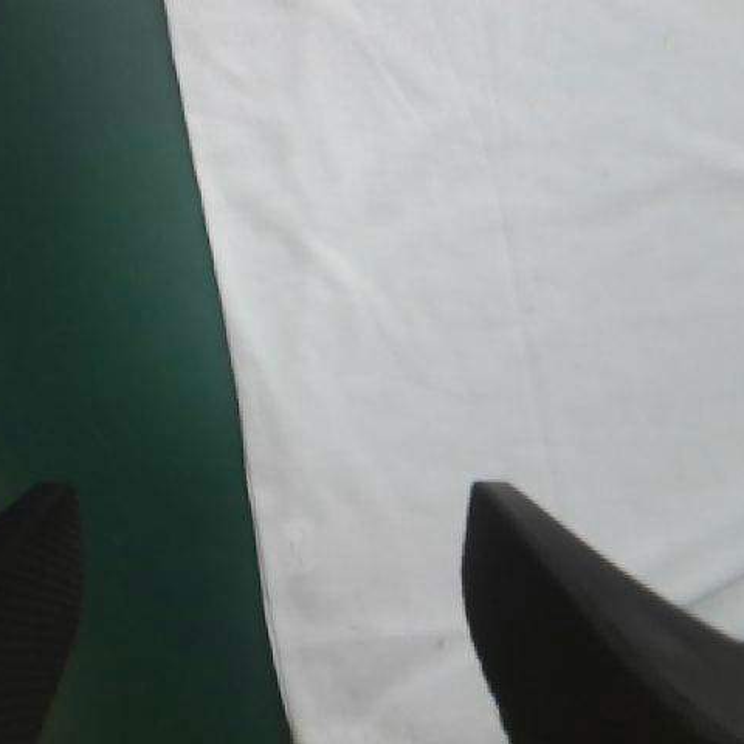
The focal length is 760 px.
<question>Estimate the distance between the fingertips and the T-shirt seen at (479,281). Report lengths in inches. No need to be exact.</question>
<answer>9 inches</answer>
